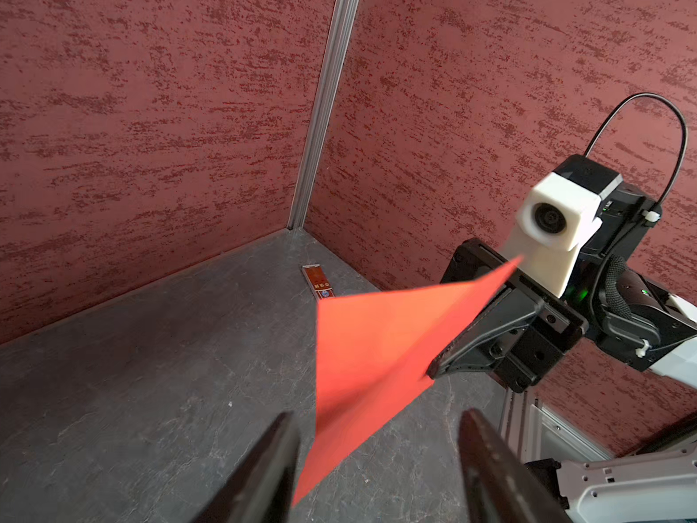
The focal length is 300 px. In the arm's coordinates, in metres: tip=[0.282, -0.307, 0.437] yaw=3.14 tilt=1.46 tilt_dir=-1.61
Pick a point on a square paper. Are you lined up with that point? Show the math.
Square paper: pixel (371, 341)
Spot straight below the gripper: below the picture
Error right in the picture ≈ -0.009 m
Error up in the picture ≈ 0.016 m
Picture right, in the arm's axes = (cos(yaw), sin(yaw)) = (cos(3.14), sin(3.14)) = (-1.000, 0.002)
Picture up, in the arm's axes = (-sin(yaw), cos(yaw)) = (-0.002, -1.000)
Move = error right * picture right + error up * picture up = -0.009 * (-1.000, 0.002) + 0.016 * (-0.002, -1.000) = (0.009, -0.016) m
Target = tip + move = (0.282, -0.307) + (0.009, -0.016) = (0.291, -0.323) m
Distance to move = sqrt(0.009^2 + (-0.016)^2) = 0.018 m
Lined up (within 0.02 m)? 0.018 < 0.02, so yes
